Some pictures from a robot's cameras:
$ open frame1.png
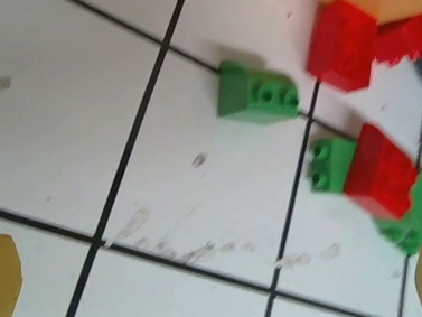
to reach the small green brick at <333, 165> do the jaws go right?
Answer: Yes.
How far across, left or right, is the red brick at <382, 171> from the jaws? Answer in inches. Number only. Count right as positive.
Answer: 3.6
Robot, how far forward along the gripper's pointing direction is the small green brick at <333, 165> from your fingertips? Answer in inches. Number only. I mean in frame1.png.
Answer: 5.4
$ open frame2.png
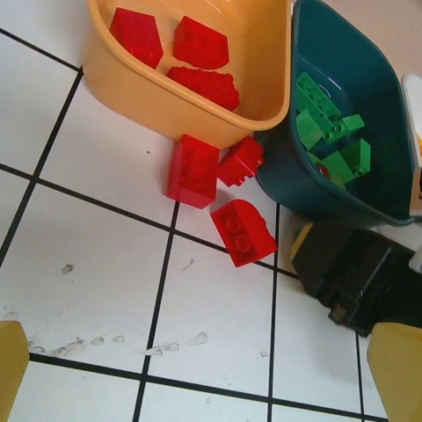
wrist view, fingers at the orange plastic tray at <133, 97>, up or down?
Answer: up
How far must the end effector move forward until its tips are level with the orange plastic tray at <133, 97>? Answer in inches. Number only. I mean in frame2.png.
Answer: 7.2
